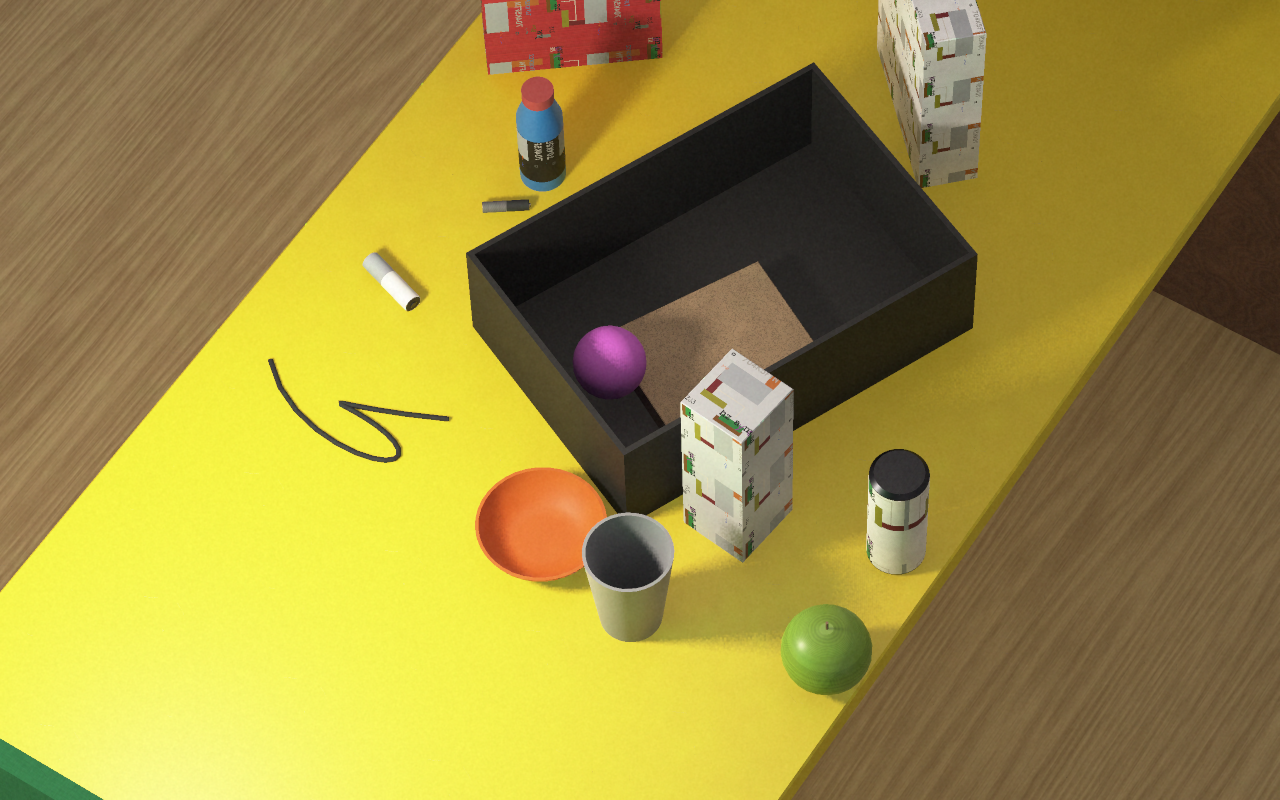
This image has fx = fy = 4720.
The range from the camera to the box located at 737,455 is 4.07 m.
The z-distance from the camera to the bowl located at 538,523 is 4.23 m.
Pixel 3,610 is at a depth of 4.20 m.
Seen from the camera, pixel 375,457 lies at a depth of 4.28 m.
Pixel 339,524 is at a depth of 4.24 m.
